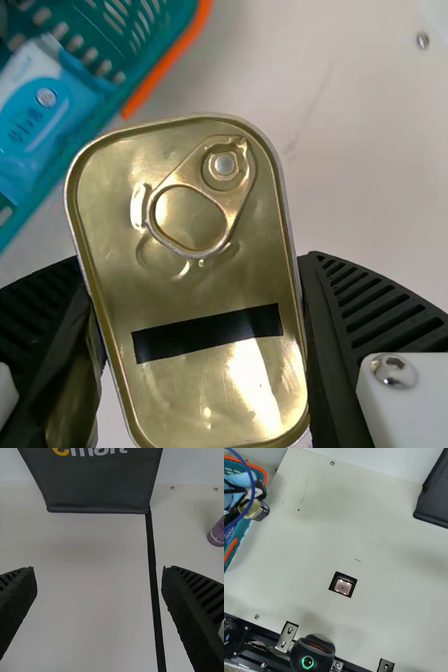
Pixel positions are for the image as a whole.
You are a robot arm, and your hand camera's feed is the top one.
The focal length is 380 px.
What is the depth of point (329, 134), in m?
0.336
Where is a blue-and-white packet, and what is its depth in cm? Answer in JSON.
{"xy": [29, 115], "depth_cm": 33.3}
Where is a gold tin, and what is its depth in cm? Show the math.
Position in the image: (195, 281)
Edge pixels: (97, 314), (296, 281)
Size in pixels = sqrt((296 - 97)^2 + (314 - 281)^2) = 202 px
Real size: about 5.4 cm
Distance = focal length * real size / size in pixels = 380 * 5.4 / 202 = 10.2 cm
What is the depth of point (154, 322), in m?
0.102
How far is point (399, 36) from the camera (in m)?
0.354
